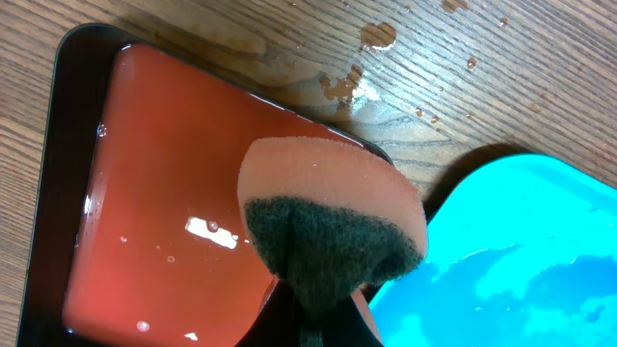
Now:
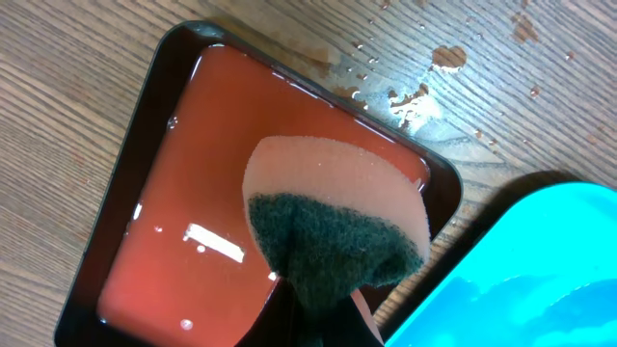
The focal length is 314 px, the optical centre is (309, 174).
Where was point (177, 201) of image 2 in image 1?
[124, 209]
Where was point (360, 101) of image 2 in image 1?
[292, 90]
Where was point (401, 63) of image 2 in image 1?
[329, 45]
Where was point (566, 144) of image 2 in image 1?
[510, 114]
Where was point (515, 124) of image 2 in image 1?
[455, 99]
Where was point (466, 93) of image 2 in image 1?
[400, 70]
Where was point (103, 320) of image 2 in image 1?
[70, 330]
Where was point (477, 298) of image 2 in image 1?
[438, 278]
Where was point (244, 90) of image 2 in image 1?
[171, 89]
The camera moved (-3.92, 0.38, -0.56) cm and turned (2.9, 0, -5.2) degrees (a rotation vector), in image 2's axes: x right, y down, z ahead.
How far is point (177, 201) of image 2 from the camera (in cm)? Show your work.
Same point in image 1: (124, 209)
Lens distortion: small
With the camera's turn undone = (124, 209) rotated by (-2.9, 0, 5.2) degrees = (120, 208)
Shift in x = 120 - 177 = -57 px
Pixels from centre = 120 - 309 = -189 px
Depth = (focal length * move right - pixels from centre * move ahead) / shift = (314 * (-3.92) - (-189) * (-0.56)) / (-57) = (-1230.88 - 105.84) / (-57) = -1336.72 / (-57) = 23.5 cm
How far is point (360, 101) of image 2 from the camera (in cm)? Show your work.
Same point in image 1: (292, 90)
Lens distortion: small
With the camera's turn undone = (292, 90) rotated by (-2.9, 0, 5.2) degrees = (299, 106)
Shift in x = 299 - 360 = -61 px
Pixels from centre = 299 - 309 = -10 px
Depth = (focal length * move right - pixels from centre * move ahead) / shift = (314 * (-3.92) - (-10) * (-0.56)) / (-61) = (-1230.88 - 5.6) / (-61) = -1236.48 / (-61) = 20.3 cm
